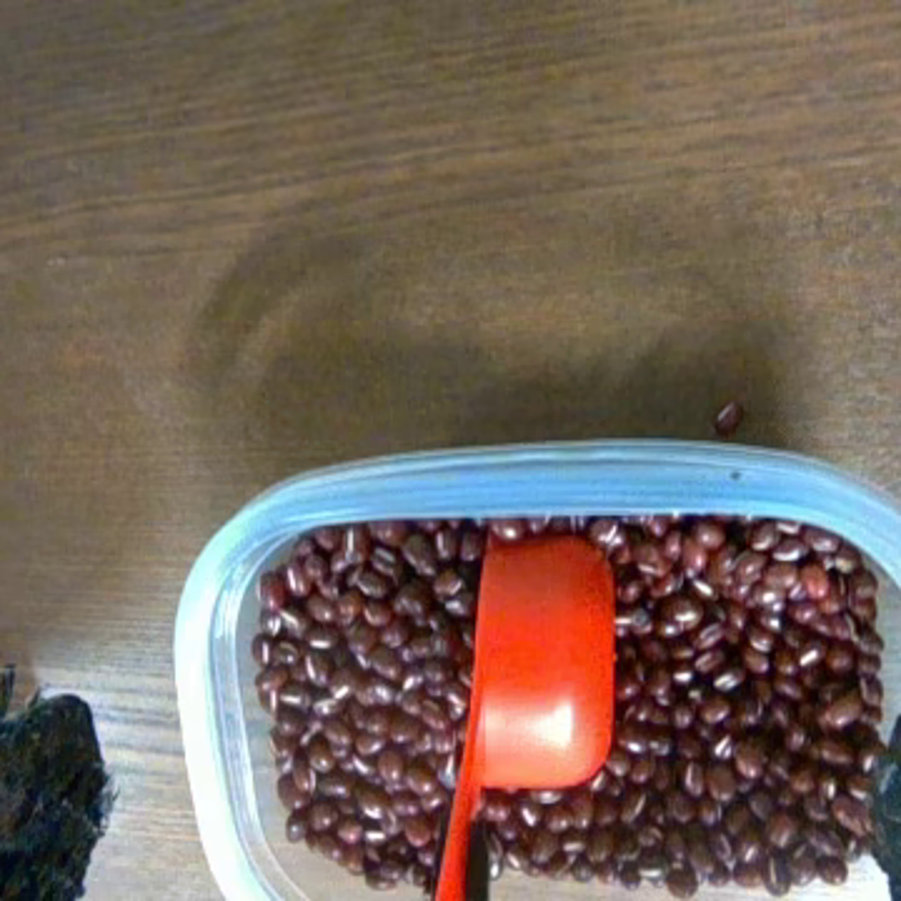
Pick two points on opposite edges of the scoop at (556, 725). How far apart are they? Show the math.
Physical size ≈ 2.8 cm
Opposite edges: (471, 713), (610, 733)
Size in pixels = √((610 − 471)² + (733 − 713)²) = 140 px
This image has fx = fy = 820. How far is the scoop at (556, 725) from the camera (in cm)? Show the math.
Depth = focal length × physical size / size in pixels = 820 × 2.8 / 140 = 16.4 cm
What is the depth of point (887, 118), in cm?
19.3
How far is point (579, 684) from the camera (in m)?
0.154
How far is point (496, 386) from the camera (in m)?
0.226
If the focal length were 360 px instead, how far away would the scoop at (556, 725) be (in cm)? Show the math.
Depth = focal length × physical size / size in pixels = 360 × 2.8 / 140 = 7.2 cm
